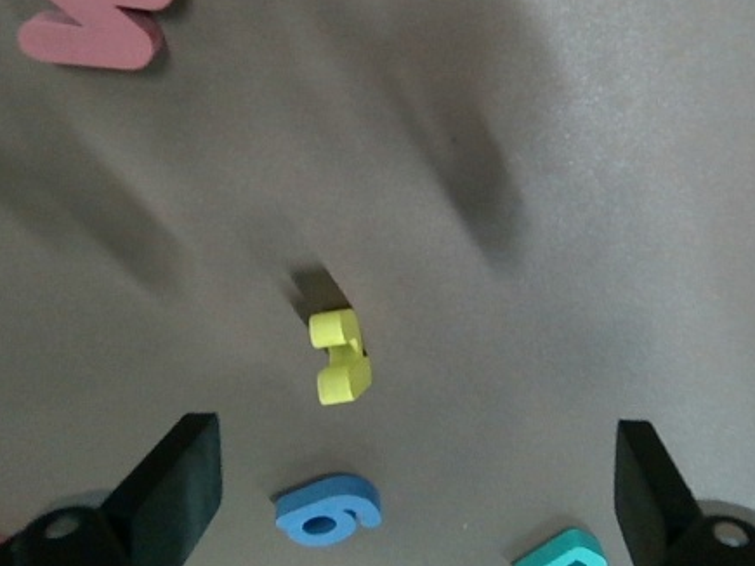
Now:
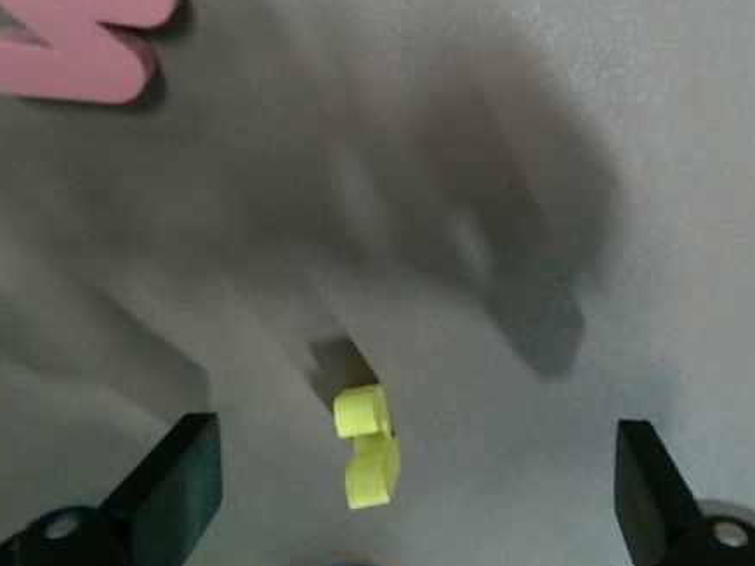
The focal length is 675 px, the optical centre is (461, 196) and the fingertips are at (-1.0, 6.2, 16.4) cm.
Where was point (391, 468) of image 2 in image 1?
[361, 377]
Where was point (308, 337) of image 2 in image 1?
[289, 267]
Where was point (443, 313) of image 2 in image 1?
[409, 248]
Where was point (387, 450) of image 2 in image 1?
[357, 362]
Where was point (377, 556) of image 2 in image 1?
[354, 459]
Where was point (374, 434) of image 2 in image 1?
[343, 346]
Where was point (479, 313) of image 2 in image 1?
[444, 249]
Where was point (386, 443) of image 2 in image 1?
[355, 356]
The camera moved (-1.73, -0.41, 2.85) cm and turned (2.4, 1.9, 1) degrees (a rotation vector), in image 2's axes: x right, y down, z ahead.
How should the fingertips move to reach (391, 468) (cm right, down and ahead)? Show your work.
In image 1: (361, 377)
Lens distortion: small
With the camera's turn undone = (361, 377) rotated by (-2.4, -1.9, -1) degrees = (340, 411)
Shift in y = 411 - 468 = -57 px
Pixels from centre = 411 - 196 = 215 px
Depth = (focal length * move down - pixels from centre * move ahead) / shift = (675 * (-0.41) - 215 * 2.85) / (-57) = (-276.75 - 612.75) / (-57) = -889.5 / (-57) = 15.6 cm
Right of the camera = (x - centre x) * depth / focal length = (391 - 461) * 15.6 / 675 = -1.6 cm
Down from the camera = (y - centre y) * depth / focal length = (468 - 196) * 15.6 / 675 = 6.3 cm
From the fingertips = (right, down, depth) - fingertips = (-1.6, 6.3, 15.6) - (-1.0, 6.2, 16.4) = (-0.6, 0.1, -0.8) cm
If I closed now, would that point be between the fingertips? yes
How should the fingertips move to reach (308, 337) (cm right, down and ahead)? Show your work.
In image 1: (289, 267)
Lens distortion: small
With the camera's turn undone = (289, 267) rotated by (-2.4, -1.9, -1) degrees = (265, 300)
Shift in x = 265 - 308 = -43 px
Pixels from centre = 265 - 461 = -196 px
Depth = (focal length * move right - pixels from centre * move ahead) / shift = (675 * (-1.73) - (-196) * 2.85) / (-43) = (-1167.75 - (-558.6)) / (-43) = -609.15 / (-43) = 14.2 cm
Right of the camera = (x - centre x) * depth / focal length = (308 - 461) * 14.2 / 675 = -3.2 cm
Down from the camera = (y - centre y) * depth / focal length = (337 - 196) * 14.2 / 675 = 3.0 cm
From the fingertips = (right, down, depth) - fingertips = (-3.2, 3.0, 14.2) - (-1.0, 6.2, 16.4) = (-2.2, -3.2, -2.2) cm
If I closed now, would that point be between the fingertips? no
